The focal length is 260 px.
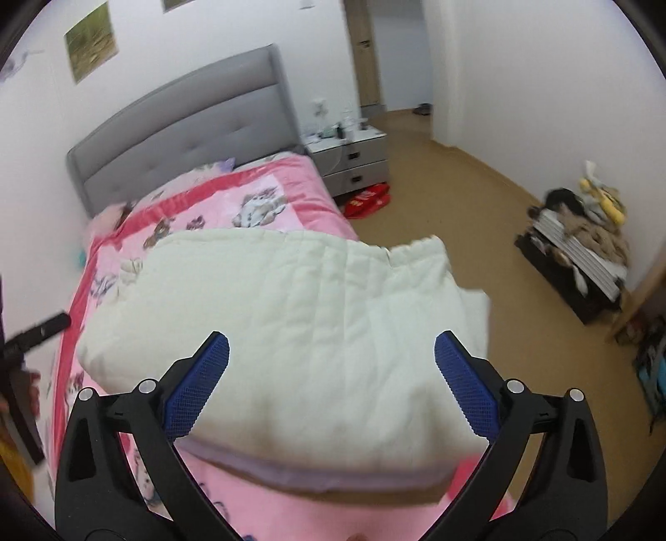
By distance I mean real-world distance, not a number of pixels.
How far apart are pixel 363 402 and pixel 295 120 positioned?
1548mm

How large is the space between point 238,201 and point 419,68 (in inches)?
138.84

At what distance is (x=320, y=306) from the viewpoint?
190 mm

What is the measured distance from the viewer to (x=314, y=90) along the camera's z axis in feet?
4.674

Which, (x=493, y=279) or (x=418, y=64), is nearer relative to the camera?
(x=493, y=279)

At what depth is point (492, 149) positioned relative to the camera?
163.6cm

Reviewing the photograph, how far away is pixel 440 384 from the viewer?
13.4 centimetres

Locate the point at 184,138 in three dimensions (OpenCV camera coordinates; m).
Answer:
(-0.870, -0.736, 1.185)

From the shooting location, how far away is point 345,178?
1501mm

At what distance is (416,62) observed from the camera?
2657 mm

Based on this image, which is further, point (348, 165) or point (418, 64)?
point (418, 64)

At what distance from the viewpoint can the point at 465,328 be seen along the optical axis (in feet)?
0.538

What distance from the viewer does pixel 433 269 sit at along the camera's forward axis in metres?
0.224

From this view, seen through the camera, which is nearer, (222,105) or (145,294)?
(145,294)

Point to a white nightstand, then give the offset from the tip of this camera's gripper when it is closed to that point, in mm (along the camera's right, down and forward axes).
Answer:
(354, 158), offset (131, -666, 1308)

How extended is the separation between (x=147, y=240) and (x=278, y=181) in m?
0.659

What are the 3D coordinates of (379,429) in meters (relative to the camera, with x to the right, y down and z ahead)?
(0.027, 0.094, 0.121)

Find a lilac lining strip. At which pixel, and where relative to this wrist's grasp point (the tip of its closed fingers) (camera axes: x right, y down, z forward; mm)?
(333,479), offset (0, 103, -8)

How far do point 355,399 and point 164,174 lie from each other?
1.611 m
